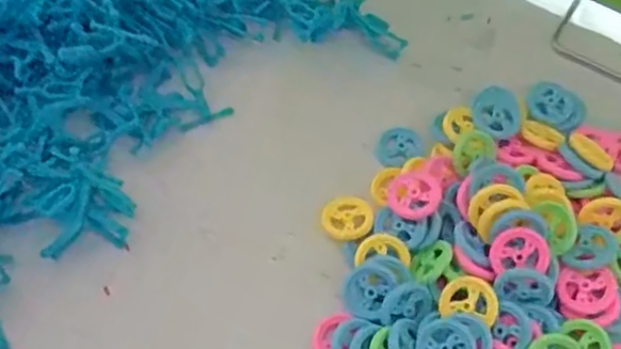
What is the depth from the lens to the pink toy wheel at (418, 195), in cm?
36.2
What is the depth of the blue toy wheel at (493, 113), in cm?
39.5
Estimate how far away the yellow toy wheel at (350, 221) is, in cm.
36.8
